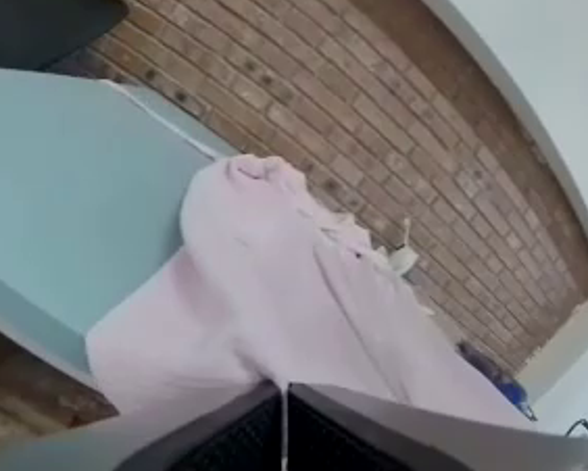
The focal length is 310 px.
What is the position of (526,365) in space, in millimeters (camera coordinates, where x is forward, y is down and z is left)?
(1432, 705, -1266)

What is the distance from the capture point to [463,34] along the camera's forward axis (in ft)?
2.430

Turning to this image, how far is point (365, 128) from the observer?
88.9 cm

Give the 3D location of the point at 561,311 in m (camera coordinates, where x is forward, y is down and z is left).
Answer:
(1.327, 0.389, -1.375)

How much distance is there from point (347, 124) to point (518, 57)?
53.8 centimetres

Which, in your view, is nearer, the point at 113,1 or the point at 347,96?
the point at 113,1

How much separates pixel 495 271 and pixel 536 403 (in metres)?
0.840

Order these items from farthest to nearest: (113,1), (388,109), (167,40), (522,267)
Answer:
(522,267)
(388,109)
(167,40)
(113,1)

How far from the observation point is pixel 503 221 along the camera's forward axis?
1.072 metres

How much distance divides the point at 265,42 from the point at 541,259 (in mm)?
1360

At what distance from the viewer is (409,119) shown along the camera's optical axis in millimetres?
895

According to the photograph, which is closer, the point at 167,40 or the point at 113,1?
the point at 113,1

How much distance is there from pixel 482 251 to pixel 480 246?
24 mm

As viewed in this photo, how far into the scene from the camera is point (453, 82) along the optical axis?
2.833 ft

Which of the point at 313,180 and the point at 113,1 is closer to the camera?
the point at 113,1

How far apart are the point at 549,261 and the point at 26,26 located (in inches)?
76.64

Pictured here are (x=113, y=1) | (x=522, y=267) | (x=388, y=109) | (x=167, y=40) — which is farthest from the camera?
(x=522, y=267)

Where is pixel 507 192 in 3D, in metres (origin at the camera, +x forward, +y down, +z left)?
(1.030, -0.154, -0.782)

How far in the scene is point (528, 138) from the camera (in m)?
0.960

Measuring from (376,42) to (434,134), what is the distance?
1.087ft

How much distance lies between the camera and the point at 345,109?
2.829ft

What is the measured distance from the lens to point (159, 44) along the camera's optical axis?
732 mm

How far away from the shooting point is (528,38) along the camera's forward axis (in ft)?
2.285
